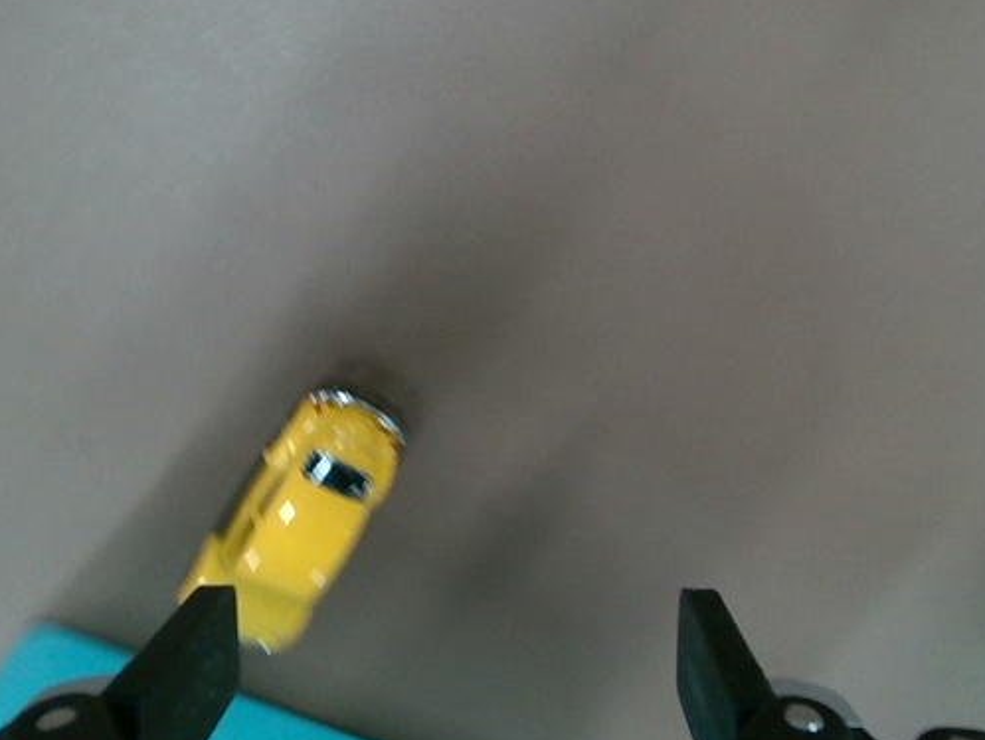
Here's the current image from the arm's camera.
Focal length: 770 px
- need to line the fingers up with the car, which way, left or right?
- Left
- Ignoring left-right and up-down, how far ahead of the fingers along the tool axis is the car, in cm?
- About 11.2 cm
